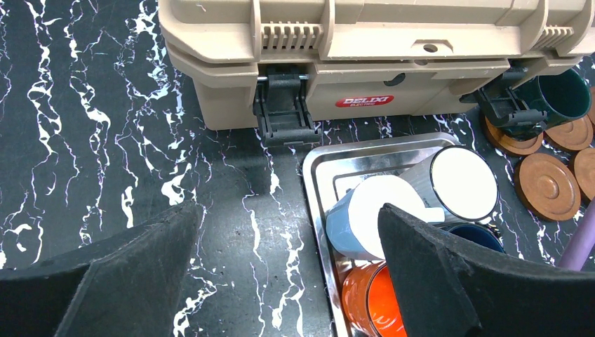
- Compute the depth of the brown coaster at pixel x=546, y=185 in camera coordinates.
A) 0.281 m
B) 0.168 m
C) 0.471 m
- C) 0.471 m
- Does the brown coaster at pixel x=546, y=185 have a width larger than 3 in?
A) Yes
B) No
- A) Yes
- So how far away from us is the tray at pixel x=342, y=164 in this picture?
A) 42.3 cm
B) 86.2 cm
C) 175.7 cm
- A) 42.3 cm
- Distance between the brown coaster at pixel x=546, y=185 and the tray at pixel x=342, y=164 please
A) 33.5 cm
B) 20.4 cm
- A) 33.5 cm
